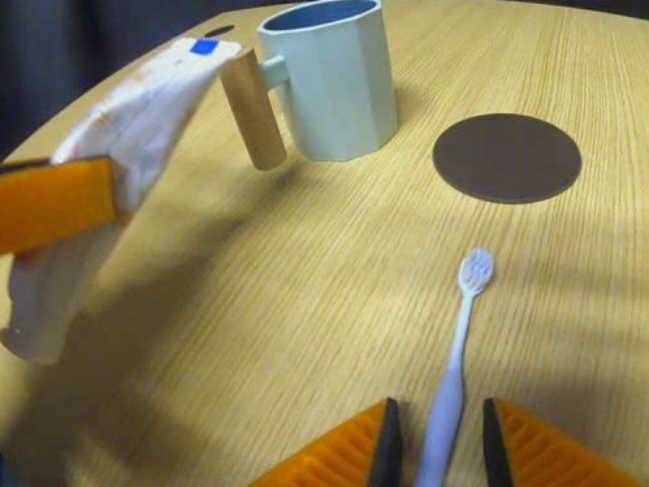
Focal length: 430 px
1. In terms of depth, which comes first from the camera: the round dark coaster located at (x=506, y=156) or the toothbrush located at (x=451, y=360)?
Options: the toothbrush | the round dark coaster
the toothbrush
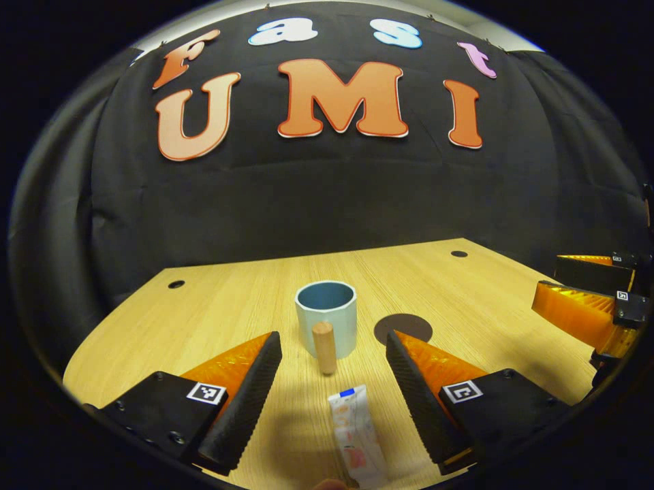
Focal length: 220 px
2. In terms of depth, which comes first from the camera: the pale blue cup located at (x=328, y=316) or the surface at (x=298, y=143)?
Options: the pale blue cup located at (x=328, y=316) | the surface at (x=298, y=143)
the pale blue cup located at (x=328, y=316)
